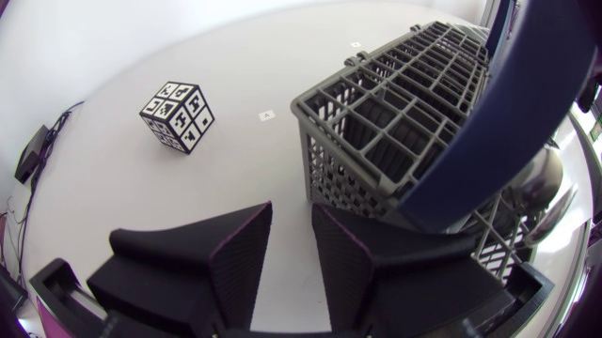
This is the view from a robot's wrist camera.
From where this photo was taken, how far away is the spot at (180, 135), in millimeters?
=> 215 mm
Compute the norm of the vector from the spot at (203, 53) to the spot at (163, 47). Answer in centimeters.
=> 17.9 cm
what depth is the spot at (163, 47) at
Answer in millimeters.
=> 440 mm
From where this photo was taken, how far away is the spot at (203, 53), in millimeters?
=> 387 mm
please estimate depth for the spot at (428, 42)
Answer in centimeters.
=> 13.6 cm
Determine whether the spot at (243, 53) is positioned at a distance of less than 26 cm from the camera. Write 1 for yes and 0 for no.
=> 0
